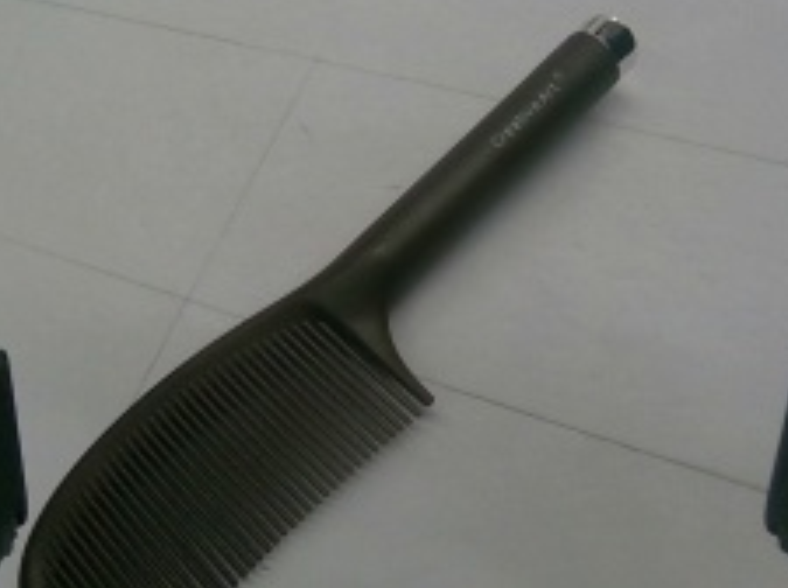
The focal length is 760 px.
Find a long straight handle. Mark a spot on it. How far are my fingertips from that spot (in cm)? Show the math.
Where the fingertips would meet: pixel (381, 383), depth ≈ 11.2 cm
Long straight handle: pixel (376, 267), depth ≈ 19.7 cm
Ahead = object depth - fingertip depth = 19.7 - 11.2 = 8.5 cm
Right of the fingertips ≈ 0.6 cm
Down from the fingertips ≈ -2.5 cm
Total distance = √(ahead² + right² + down²) = √(8.5² + 0.6² + (-2.5)²) = 8.9 cm
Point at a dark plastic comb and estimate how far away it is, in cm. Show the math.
Location: (257, 425)
Opposite edges: (288, 298), (410, 418)
Apparent size = √((410 - 288)² + (418 - 298)²) = 171 px
Physical size ≈ 4.4 cm
Depth = focal length · physical size / apparent size = 760 · 4.4 / 171 = 19.6 cm
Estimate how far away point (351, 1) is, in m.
0.26
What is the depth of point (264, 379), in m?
0.19
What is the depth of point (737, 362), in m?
0.19
